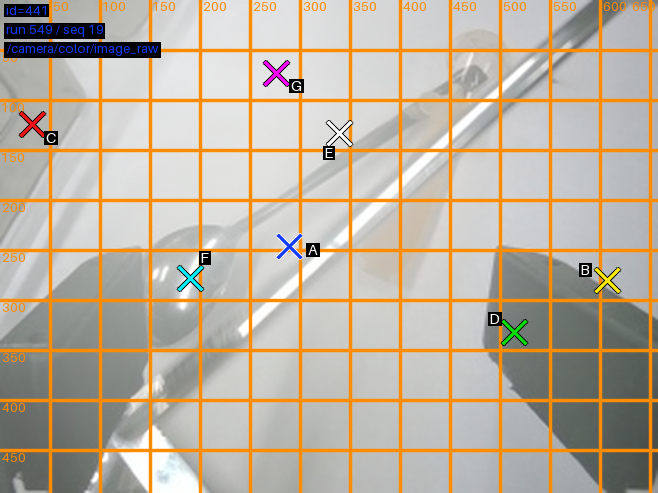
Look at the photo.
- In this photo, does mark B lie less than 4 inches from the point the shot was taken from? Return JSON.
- {"value": false}
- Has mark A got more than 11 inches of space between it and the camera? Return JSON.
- {"value": false}
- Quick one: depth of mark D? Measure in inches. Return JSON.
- {"value_in": 3.6}
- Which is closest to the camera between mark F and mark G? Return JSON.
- {"value": "mark F"}
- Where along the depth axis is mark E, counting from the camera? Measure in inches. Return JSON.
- {"value_in": 8.3}
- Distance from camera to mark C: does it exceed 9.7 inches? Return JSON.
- {"value": false}
